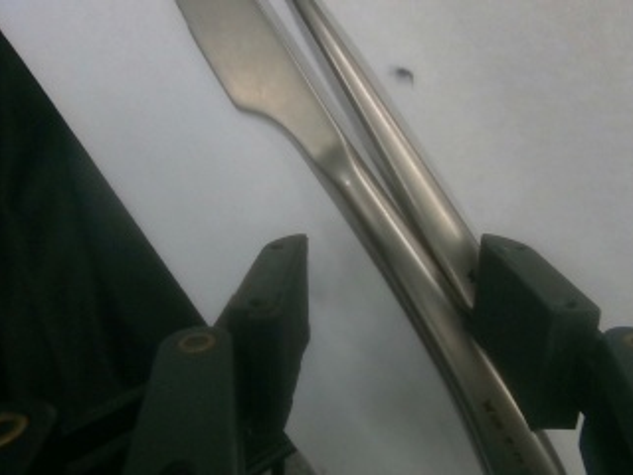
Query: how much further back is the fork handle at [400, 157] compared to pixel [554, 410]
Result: 0.047 m
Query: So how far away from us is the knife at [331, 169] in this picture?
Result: 0.118 m
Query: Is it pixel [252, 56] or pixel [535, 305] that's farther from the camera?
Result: Pixel [252, 56]
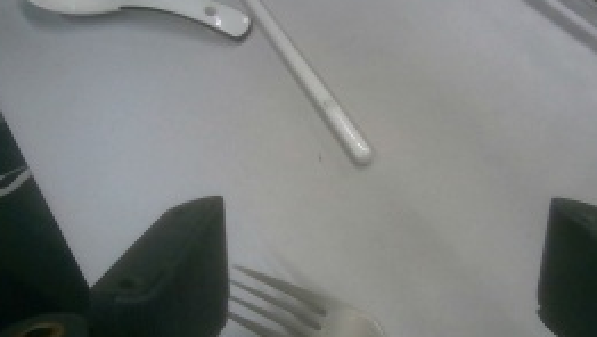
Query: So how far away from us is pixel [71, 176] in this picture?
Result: 0.239 m
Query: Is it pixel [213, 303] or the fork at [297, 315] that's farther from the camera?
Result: The fork at [297, 315]
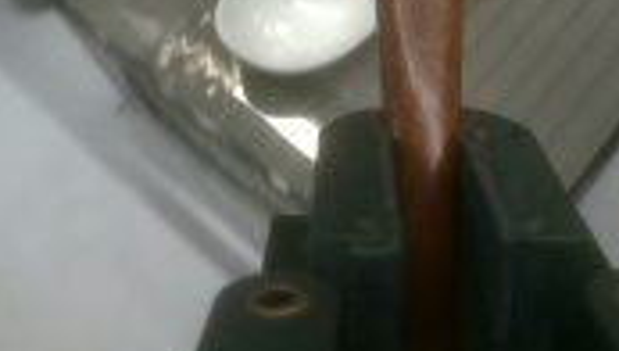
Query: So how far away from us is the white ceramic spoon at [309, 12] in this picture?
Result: 0.262 m
